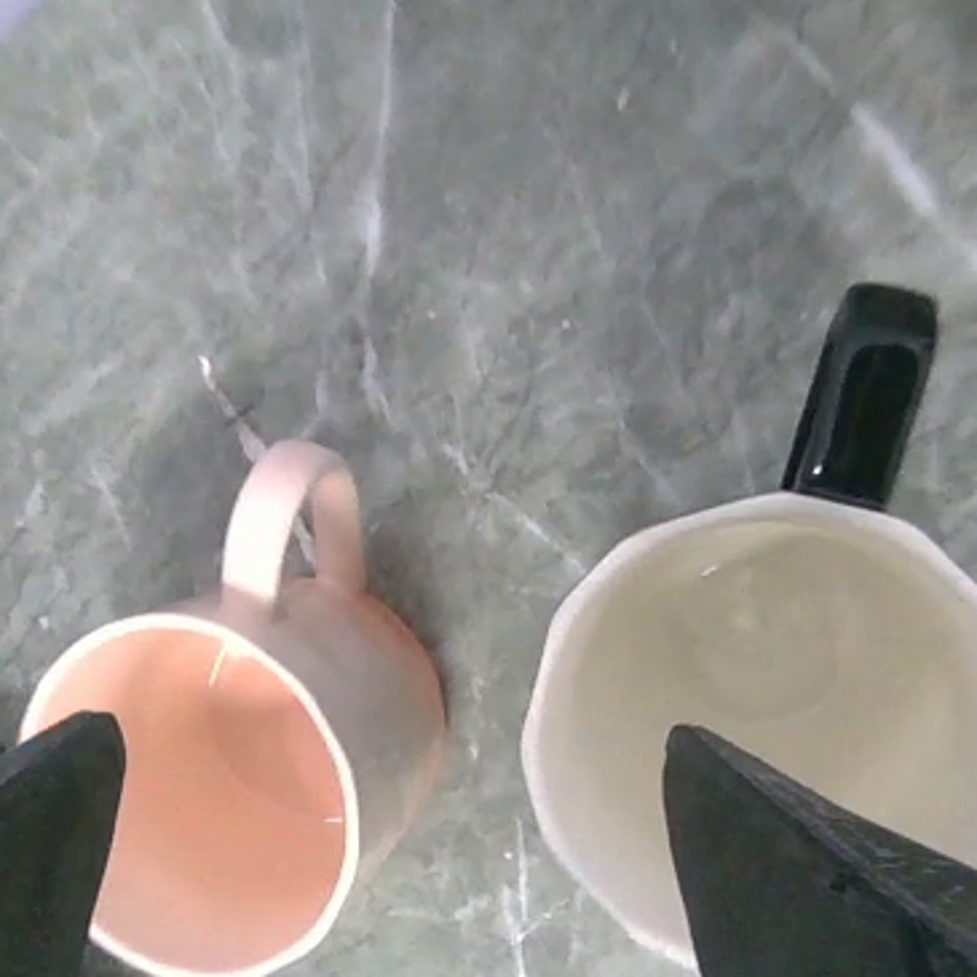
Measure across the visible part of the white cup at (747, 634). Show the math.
Physical size ≈ 7.0 cm
Edge pixels: (534, 696), (961, 573)
Apparent size = √((961 - 534)² + (696 - 573)²) = 444 px
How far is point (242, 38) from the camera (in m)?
0.29
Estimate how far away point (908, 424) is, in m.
0.17
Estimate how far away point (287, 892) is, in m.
0.27
